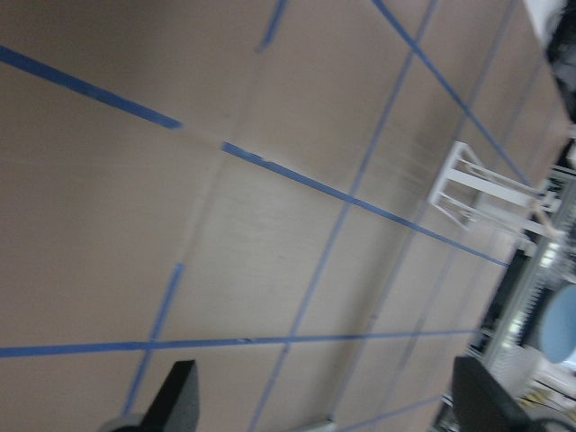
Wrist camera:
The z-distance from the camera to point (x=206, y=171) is 17.6 inches.
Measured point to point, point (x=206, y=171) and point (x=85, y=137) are 5.1 inches apart.
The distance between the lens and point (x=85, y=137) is 13.6 inches.
